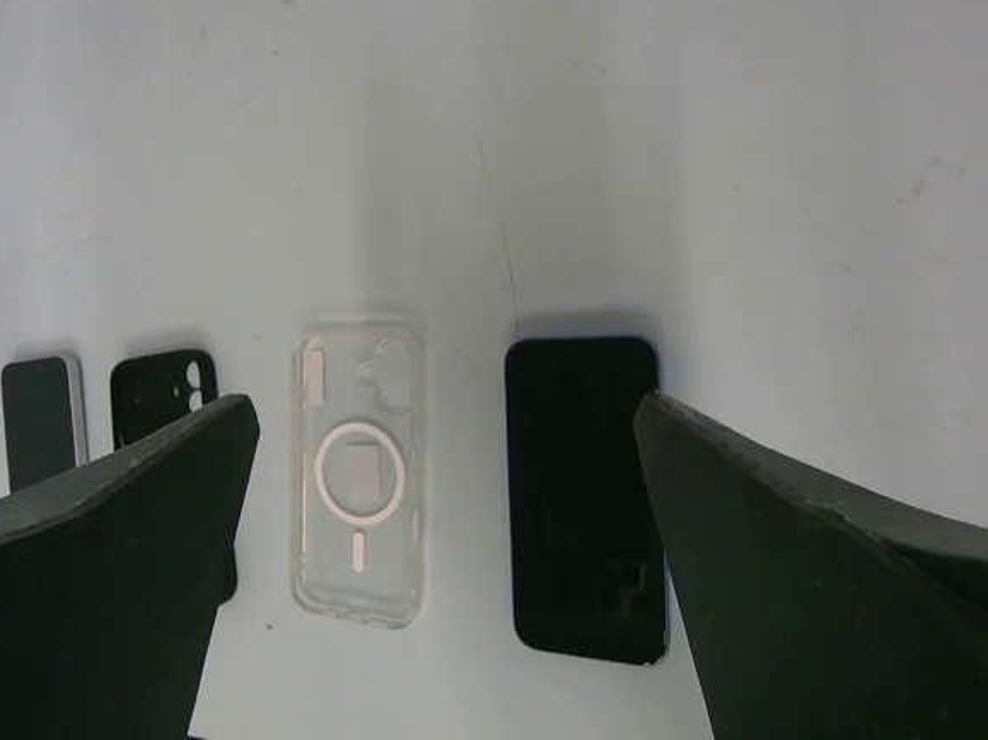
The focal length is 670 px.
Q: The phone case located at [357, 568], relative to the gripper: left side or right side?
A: Left.
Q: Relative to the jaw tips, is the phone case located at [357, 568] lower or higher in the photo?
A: Lower.
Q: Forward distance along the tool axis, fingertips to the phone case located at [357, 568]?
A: 41 mm.
